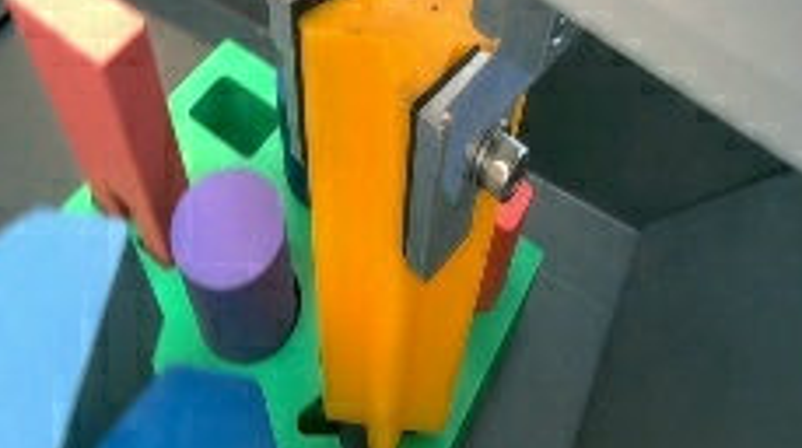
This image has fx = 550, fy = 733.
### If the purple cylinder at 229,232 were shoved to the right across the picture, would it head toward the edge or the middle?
the middle

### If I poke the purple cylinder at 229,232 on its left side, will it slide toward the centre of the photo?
yes

